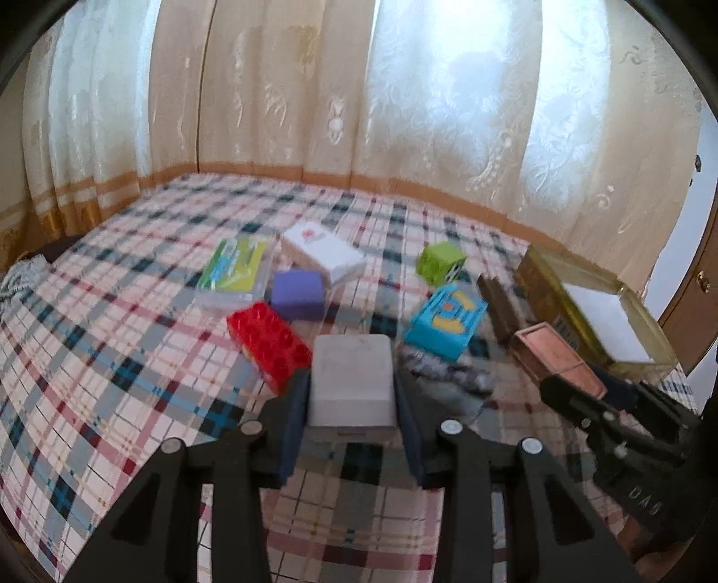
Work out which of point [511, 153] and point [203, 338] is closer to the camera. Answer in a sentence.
The nearer one is point [203, 338].
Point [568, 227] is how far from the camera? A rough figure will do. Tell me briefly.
38 cm.
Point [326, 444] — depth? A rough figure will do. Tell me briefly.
14 cm, roughly.
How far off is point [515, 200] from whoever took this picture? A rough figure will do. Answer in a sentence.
That's 39 cm.
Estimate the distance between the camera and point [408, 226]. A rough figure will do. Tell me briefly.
About 37 cm.
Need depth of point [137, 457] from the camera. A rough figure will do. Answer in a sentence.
I'd say 10 cm.
